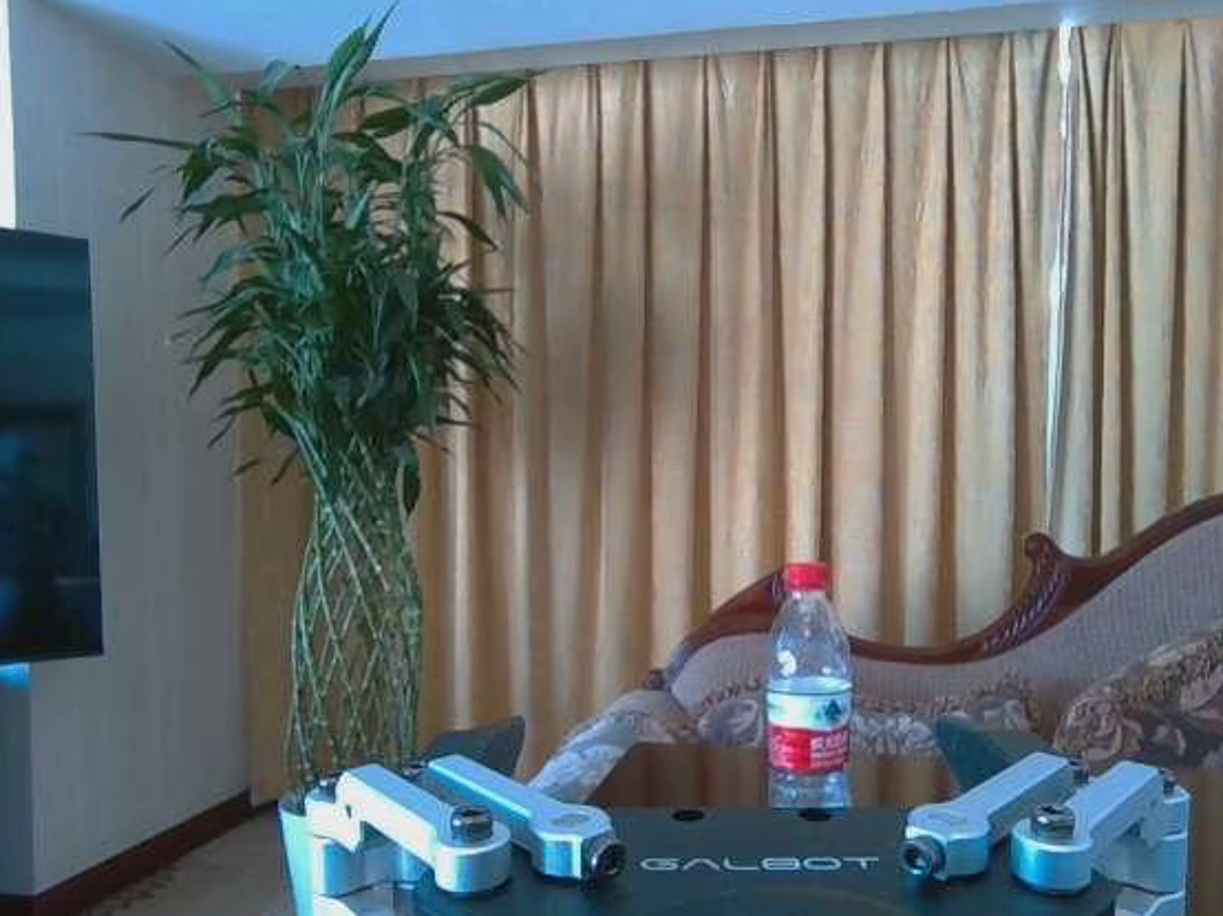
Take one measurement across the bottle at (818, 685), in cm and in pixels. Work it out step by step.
Real size ≈ 6.1 cm
Endpoints: (769, 685), (851, 685)
Apparent size = 851 − 769 = 82 px
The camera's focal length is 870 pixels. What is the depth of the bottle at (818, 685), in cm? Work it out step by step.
Distance = focal length × real size ÷ apparent size = 870 × 6.1 ÷ 82 = 64.7 cm
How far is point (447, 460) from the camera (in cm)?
271.9
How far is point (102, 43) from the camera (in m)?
2.269
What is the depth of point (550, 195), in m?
2.635
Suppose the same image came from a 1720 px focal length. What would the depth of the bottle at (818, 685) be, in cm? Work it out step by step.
Distance = focal length × real size ÷ apparent size = 1720 × 6.1 ÷ 82 = 128.0 cm
